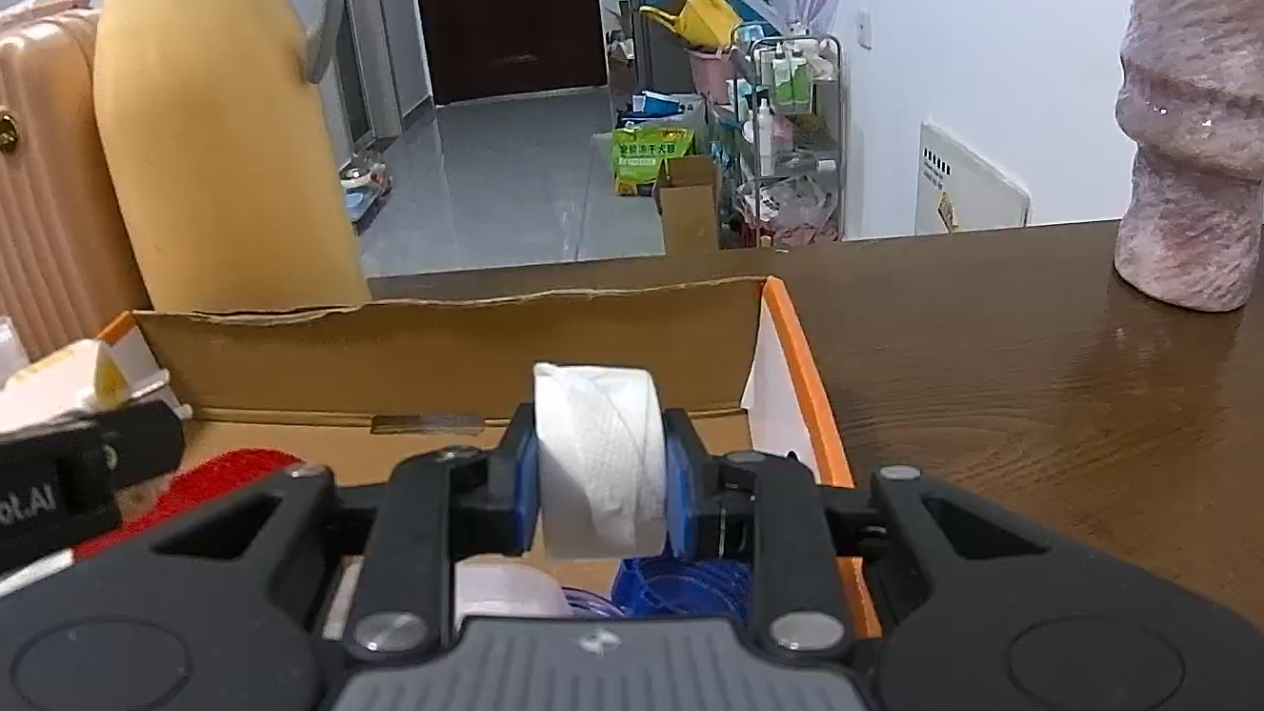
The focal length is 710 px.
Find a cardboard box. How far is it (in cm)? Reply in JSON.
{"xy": [687, 181], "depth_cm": 204.3}
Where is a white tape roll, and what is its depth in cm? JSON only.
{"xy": [597, 417], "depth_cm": 13.7}
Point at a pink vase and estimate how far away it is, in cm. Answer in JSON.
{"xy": [1200, 164], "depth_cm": 29.1}
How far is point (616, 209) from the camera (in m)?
2.647
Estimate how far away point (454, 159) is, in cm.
347.2
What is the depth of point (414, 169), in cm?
341.6
